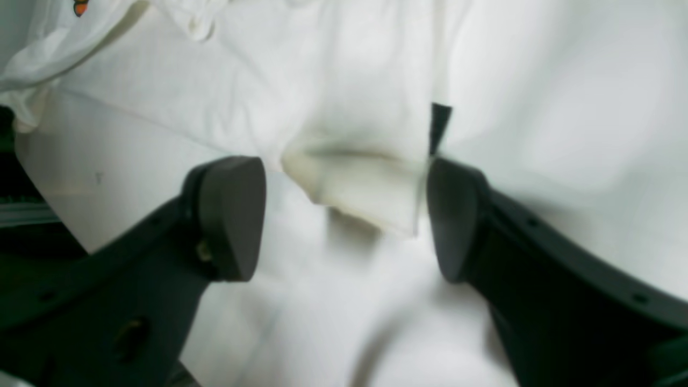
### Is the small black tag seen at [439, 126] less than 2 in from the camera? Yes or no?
no

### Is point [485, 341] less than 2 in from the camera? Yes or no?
no

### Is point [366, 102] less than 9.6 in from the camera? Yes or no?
yes

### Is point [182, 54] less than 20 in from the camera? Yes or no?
yes

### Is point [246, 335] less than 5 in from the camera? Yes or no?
no

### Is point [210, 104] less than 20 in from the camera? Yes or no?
yes

